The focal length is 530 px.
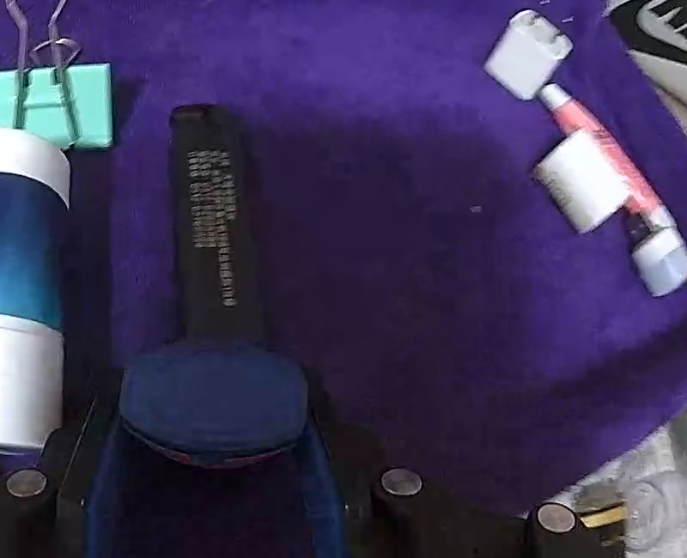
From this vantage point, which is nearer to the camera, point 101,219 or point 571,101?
point 101,219

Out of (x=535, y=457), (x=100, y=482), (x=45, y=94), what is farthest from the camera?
(x=535, y=457)

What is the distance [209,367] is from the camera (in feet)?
0.326

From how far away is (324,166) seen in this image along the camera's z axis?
0.555 ft

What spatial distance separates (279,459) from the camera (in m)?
0.126

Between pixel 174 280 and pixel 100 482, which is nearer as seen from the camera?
pixel 100 482

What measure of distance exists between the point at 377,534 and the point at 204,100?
14.3cm

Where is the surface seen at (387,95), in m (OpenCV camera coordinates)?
(0.019, -0.070, 0.195)

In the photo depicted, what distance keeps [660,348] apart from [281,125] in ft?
0.581

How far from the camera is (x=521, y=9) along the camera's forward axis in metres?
0.236

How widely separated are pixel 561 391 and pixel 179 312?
0.126m

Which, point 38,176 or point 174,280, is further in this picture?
point 174,280

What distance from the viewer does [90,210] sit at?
136 millimetres

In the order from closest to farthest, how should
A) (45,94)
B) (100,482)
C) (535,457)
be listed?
(100,482), (45,94), (535,457)

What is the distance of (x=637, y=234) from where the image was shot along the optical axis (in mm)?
203

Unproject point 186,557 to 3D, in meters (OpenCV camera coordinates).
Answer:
(-0.034, 0.067, 0.110)

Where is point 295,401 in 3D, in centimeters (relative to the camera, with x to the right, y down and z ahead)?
(-0.9, 2.4, 10.1)

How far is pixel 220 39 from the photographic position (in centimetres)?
17.9

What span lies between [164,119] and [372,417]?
0.111m

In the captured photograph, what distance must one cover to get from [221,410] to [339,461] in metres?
0.025

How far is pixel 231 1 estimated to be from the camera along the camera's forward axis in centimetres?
18.1

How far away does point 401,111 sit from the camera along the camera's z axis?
19.3 centimetres

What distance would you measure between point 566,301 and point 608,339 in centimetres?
2.5
